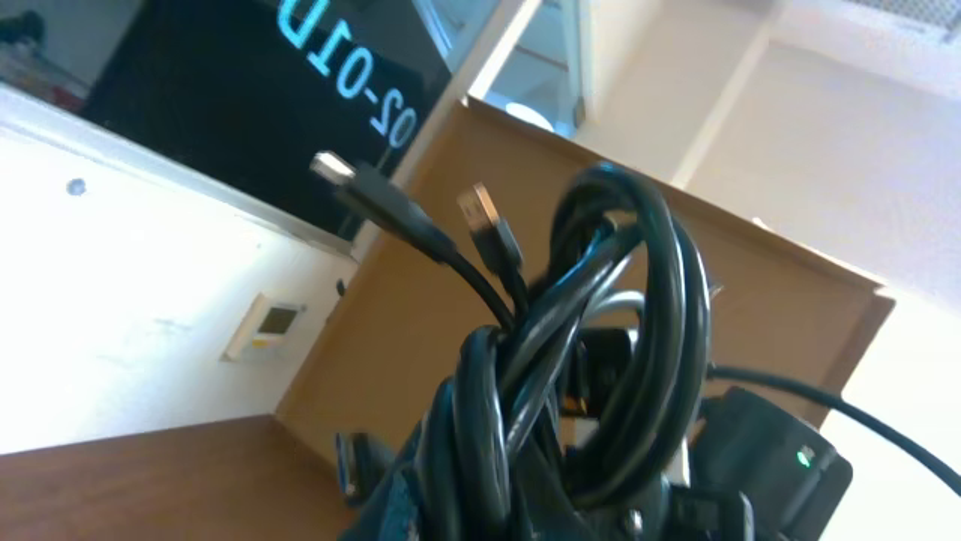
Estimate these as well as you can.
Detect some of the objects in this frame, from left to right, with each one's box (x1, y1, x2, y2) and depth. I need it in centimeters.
1. black window sign: [80, 0, 450, 239], 65.6 cm
2. white wall thermostat: [224, 293, 305, 362], 85.9 cm
3. brown cardboard panel: [278, 102, 886, 458], 99.9 cm

